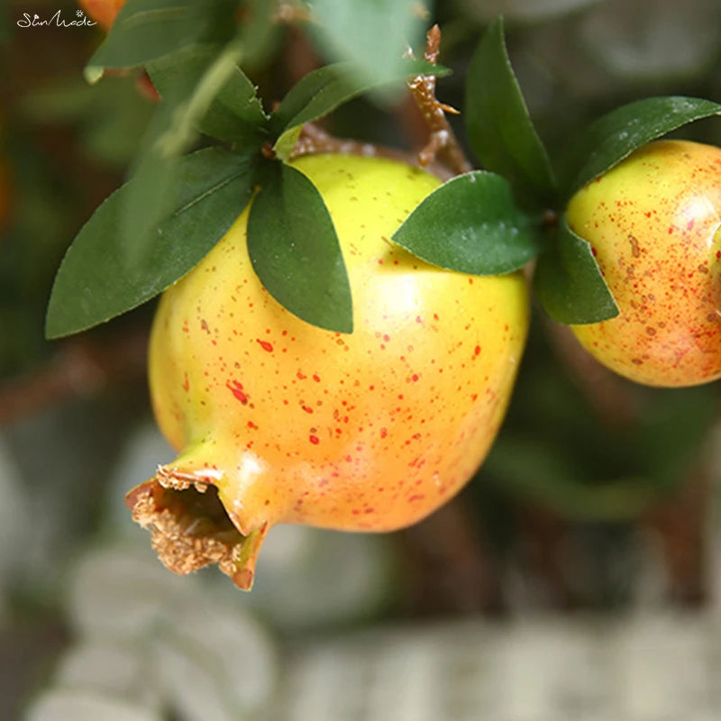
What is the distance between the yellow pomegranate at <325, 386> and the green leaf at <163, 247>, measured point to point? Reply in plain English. 3.2 cm or so.
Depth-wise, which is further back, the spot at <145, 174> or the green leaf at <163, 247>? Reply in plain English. It would be the green leaf at <163, 247>.
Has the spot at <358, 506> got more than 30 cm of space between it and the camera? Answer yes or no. No
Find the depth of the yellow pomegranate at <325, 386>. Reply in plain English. 20.2 cm.
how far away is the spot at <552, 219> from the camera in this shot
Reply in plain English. Around 22.3 cm.
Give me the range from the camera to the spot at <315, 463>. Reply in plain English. Close to 20.8 cm.
